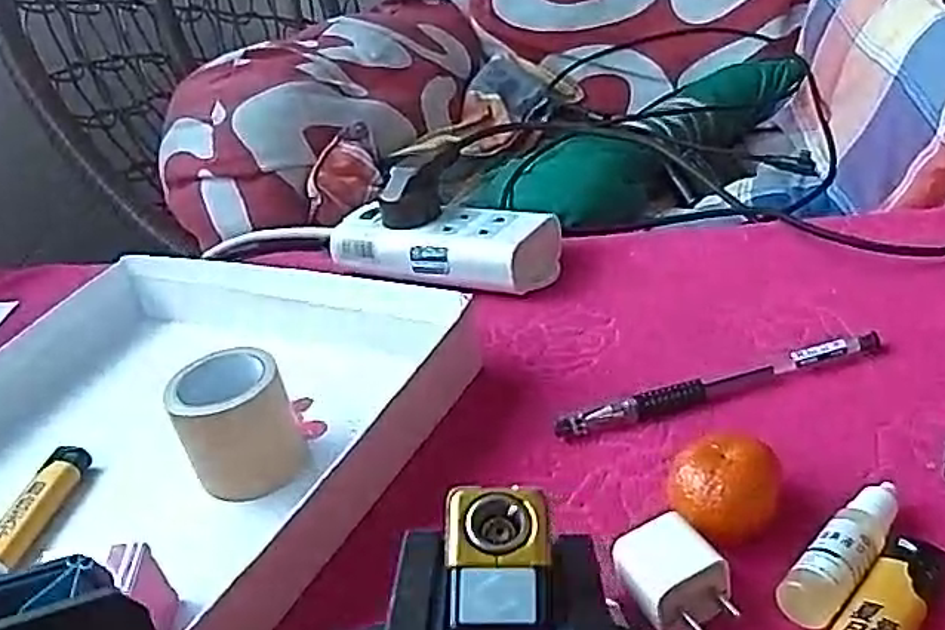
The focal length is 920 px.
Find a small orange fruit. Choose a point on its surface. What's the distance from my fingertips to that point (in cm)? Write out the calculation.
Where the fingertips would meet: pixel (503, 571), depth ≈ 12.9 cm
Small orange fruit: pixel (723, 478), depth ≈ 29.4 cm
Ahead = object depth − fingertip depth = 29.4 − 12.9 = 16.5 cm
Right of the fingertips ≈ 7.4 cm
Down from the fingertips ≈ 1.6 cm
Total distance = √(ahead² + right² + down²) = √(16.5² + 7.4² + 1.6²) = 18.2 cm
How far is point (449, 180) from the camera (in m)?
0.684
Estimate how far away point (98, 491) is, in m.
0.398
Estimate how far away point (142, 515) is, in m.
0.378
